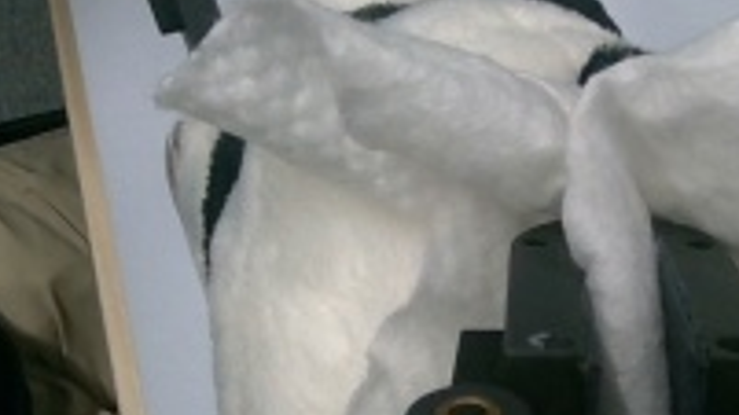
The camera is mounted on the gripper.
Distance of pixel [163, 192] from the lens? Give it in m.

0.341

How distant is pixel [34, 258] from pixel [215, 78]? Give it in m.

0.372

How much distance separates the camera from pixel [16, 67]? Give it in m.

1.307

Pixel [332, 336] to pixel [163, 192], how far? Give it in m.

0.233

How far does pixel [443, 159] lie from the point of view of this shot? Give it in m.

0.105

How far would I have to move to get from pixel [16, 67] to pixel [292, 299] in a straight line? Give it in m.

1.298

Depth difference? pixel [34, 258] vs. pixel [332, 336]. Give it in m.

0.329

